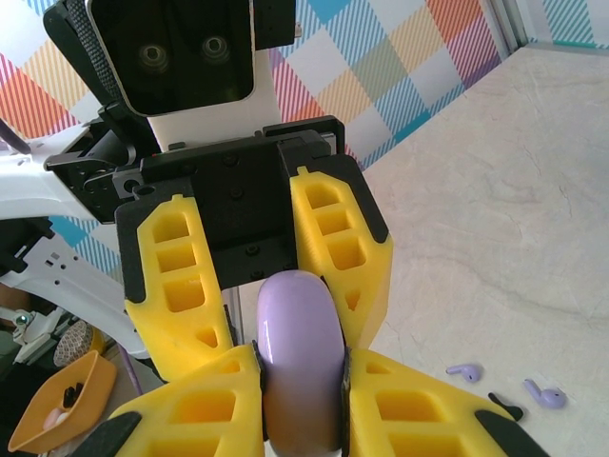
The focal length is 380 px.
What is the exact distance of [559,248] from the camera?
0.400 m

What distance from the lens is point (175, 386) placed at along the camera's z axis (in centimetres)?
7.1

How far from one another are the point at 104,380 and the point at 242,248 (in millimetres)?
782

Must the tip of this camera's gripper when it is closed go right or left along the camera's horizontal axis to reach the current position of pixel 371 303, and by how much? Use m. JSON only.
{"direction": "right", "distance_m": 0.019}

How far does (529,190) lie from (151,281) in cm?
50.0

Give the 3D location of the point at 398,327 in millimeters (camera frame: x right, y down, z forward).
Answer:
(122, 120, 462)

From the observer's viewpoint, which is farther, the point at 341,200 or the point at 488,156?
the point at 488,156

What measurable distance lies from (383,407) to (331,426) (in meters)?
0.016

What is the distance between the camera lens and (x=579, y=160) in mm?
454

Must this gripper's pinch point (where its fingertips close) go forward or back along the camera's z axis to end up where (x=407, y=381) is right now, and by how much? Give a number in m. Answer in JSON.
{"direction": "back", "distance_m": 0.021}

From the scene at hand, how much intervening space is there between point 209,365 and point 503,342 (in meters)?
0.379

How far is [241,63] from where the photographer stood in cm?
12.0

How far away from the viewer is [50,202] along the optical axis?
0.929ft

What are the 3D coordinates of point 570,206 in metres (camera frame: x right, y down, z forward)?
(0.309, -0.027, 0.423)

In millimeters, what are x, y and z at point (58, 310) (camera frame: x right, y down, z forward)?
(-849, 285, 1303)

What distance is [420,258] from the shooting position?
0.512m

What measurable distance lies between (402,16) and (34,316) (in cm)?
145.6

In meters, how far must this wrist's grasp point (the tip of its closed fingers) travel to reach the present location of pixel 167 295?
0.044

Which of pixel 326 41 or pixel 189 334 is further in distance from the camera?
pixel 326 41

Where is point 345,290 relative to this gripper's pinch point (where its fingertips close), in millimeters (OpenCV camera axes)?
(12, -18, 14)

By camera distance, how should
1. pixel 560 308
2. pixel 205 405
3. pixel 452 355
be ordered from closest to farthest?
pixel 205 405 < pixel 560 308 < pixel 452 355

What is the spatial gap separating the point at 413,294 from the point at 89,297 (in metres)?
0.402

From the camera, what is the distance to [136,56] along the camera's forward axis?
10.9cm

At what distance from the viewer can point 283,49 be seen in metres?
0.663

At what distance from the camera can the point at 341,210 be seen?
0.398ft

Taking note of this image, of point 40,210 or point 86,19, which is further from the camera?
point 40,210

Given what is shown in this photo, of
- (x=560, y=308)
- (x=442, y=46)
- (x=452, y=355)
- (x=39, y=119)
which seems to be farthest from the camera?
(x=442, y=46)
